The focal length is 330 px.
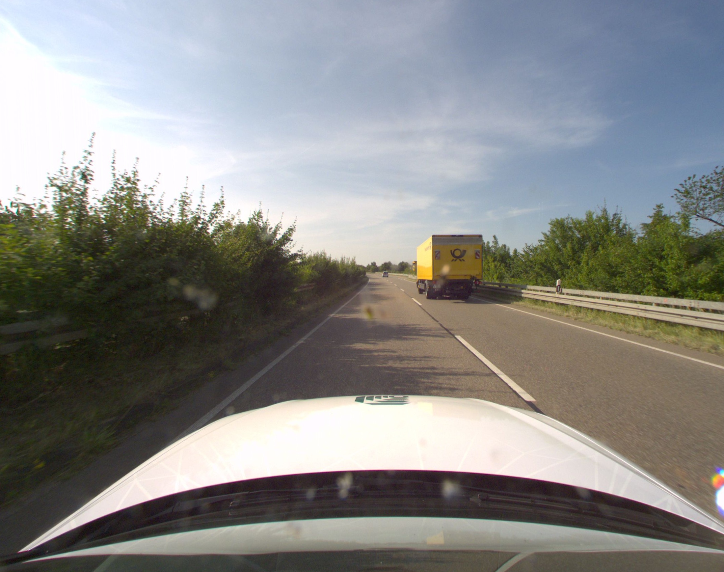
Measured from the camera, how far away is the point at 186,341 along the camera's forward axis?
6210 mm

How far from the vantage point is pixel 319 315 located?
12085 mm

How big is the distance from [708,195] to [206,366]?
105 feet

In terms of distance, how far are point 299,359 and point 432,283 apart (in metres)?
12.6

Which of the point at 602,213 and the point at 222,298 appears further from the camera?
the point at 602,213

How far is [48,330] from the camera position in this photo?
3.73 meters

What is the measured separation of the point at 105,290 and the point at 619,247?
55.6ft

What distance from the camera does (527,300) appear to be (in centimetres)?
1457

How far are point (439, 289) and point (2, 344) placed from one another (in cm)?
1410

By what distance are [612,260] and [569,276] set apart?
13.0 ft

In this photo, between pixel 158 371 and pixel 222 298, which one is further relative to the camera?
pixel 222 298

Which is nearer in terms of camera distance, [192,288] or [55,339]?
[55,339]

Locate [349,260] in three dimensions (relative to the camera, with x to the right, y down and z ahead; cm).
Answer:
(-143, -316, 4091)

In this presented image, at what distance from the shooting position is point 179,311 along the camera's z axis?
5736 millimetres

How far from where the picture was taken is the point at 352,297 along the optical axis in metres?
21.3

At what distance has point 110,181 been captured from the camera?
486cm

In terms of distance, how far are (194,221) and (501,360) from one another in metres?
5.94

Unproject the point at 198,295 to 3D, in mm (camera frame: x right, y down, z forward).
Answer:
(-2698, 147, 5590)

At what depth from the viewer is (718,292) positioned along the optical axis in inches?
410

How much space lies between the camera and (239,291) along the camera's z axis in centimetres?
706

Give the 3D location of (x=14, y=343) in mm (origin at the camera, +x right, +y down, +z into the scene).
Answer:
(-3430, 555, 3445)

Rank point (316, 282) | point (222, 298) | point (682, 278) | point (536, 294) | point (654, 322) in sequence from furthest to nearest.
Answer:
point (316, 282) → point (536, 294) → point (682, 278) → point (654, 322) → point (222, 298)

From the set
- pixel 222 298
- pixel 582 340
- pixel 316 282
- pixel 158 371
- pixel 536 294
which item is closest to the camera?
pixel 158 371
